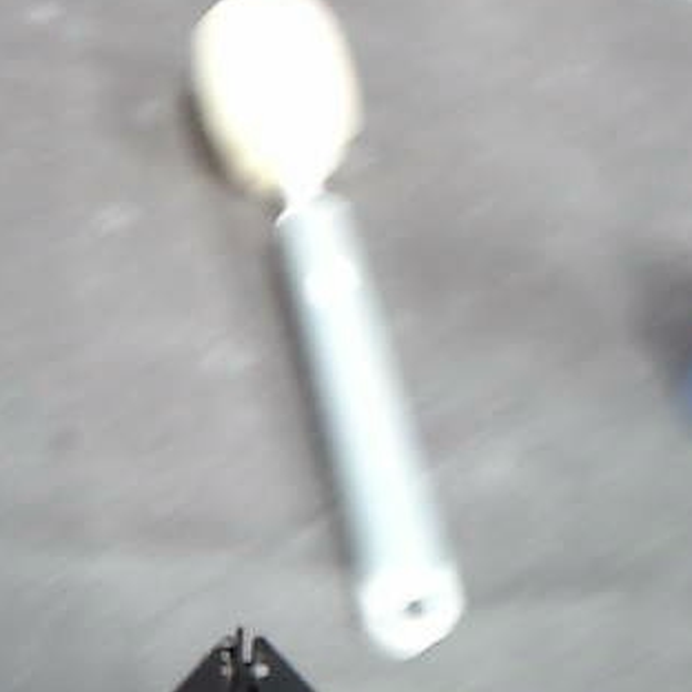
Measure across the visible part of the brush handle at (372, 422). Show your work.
Real size: about 2.6 cm
Edge pixels: (325, 436), (408, 412)
Apparent size = sqrt((408 - 325)^2 + (436 - 412)^2) = 86 px
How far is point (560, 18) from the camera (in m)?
0.649
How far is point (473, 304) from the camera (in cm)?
37.1
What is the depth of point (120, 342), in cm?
29.7
